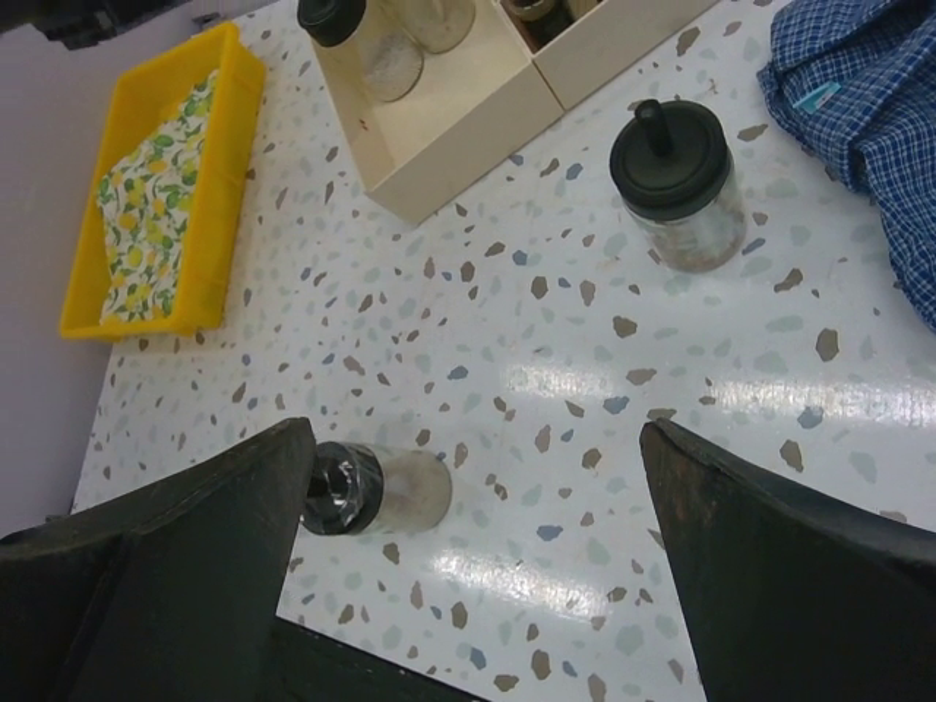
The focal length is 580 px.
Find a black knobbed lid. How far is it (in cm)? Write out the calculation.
Location: (670, 160)
Opposite edges: (623, 130), (718, 191)
Apparent size = √((718 − 623)² + (191 − 130)²) = 113 px
Actual size ≈ 6.4 cm
Depth = focal length × actual size / apparent size = 580 × 6.4 / 113 = 32.8 cm
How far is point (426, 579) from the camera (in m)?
0.452
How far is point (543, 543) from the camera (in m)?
0.413
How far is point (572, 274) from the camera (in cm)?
44.7
